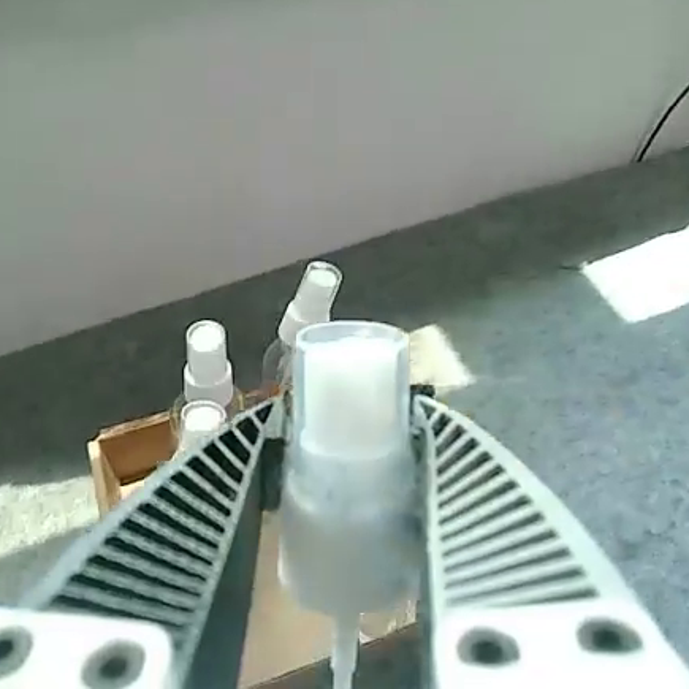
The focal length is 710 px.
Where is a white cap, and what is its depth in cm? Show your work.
Pixel: (312, 301)
Opposite edges: (295, 297), (330, 315)
Span in pixels = sqrt((330 - 295)^2 + (315 - 297)^2) = 39 px
Actual span ≈ 2.0 cm
Distance = focal length * actual span / span in pixels = 710 * 2.0 / 39 = 36.4 cm
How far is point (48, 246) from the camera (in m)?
0.457
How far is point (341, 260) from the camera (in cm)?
56.9
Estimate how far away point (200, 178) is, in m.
0.477
